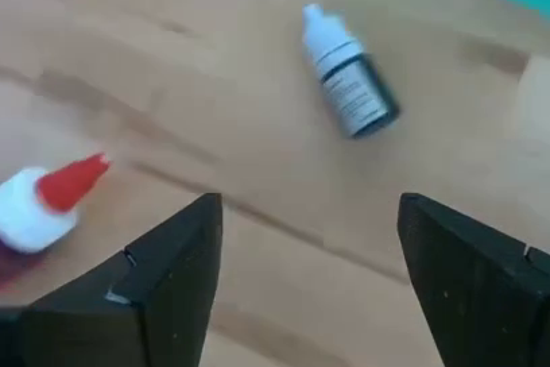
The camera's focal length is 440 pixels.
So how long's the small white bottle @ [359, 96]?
1.9 inches
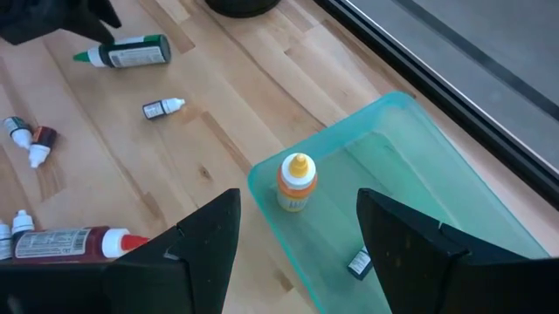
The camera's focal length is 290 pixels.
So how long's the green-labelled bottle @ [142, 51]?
5.3 inches
